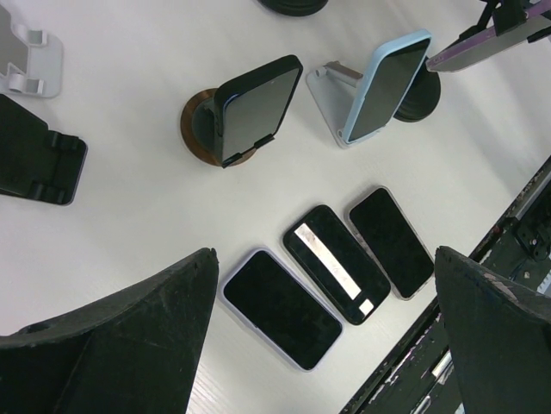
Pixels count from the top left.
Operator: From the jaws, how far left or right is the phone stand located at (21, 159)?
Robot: 258 millimeters to the left.
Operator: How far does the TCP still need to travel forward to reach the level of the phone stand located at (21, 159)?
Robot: 150 millimeters.
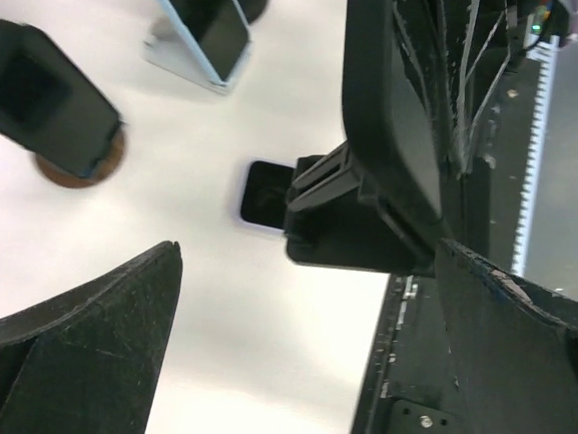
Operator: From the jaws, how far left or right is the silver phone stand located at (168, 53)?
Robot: 160 millimeters to the left.
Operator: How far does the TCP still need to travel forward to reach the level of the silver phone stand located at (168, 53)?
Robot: 358 millimeters.
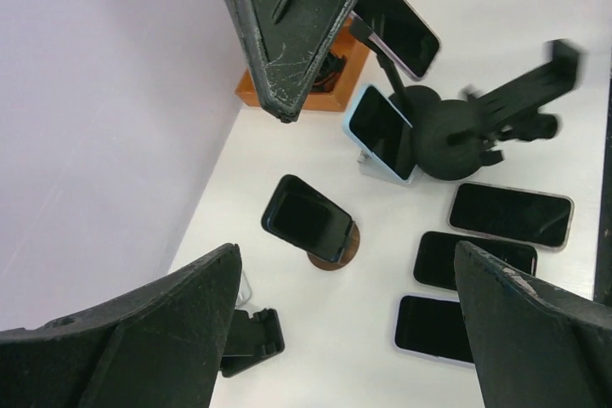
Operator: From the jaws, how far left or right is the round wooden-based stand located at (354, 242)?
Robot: 8 millimeters to the right.
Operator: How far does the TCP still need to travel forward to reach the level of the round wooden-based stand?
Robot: 234 millimeters.
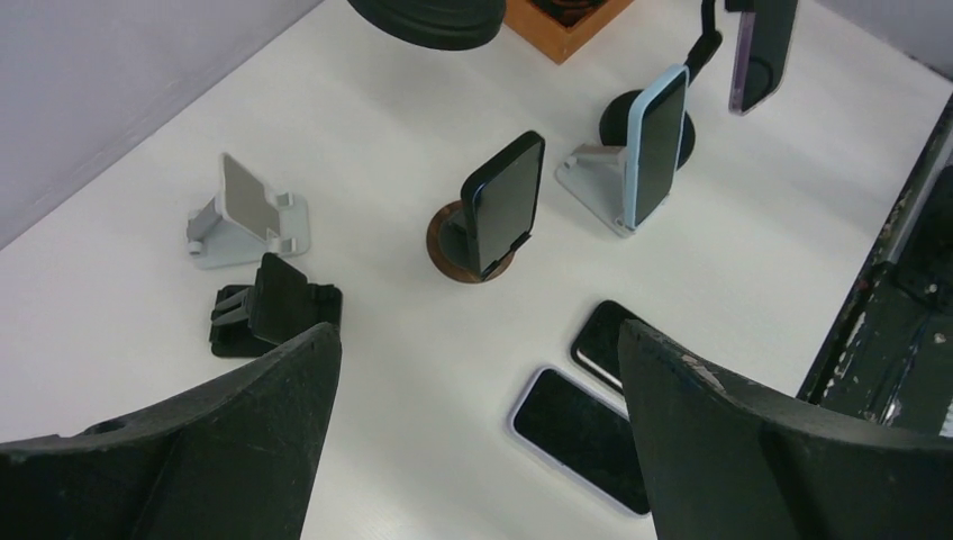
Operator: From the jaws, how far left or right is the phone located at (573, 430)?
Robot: 85 millimeters to the right.
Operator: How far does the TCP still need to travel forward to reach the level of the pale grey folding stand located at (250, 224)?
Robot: 222 millimeters.
